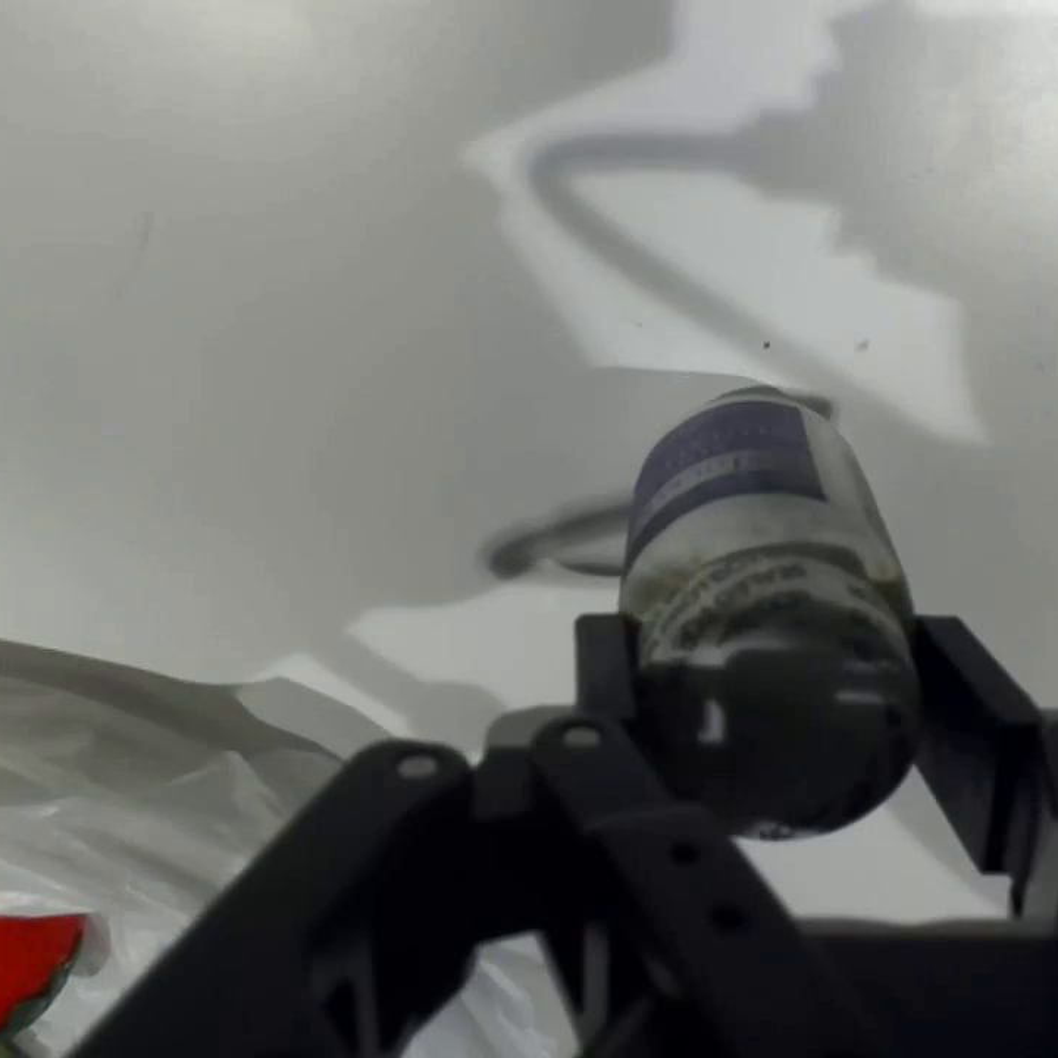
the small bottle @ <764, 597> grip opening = 3.9 centimetres.
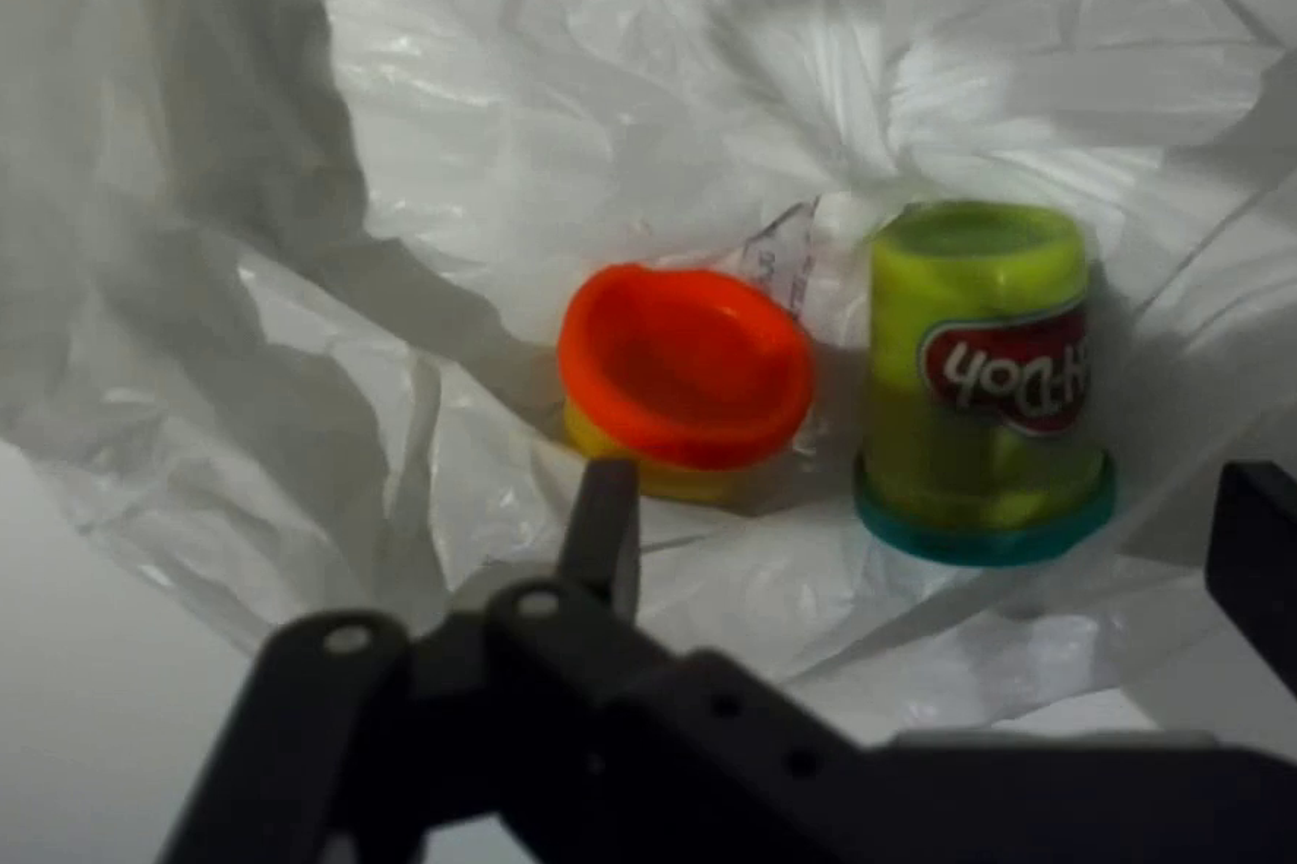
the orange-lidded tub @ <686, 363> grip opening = 4.9 centimetres.
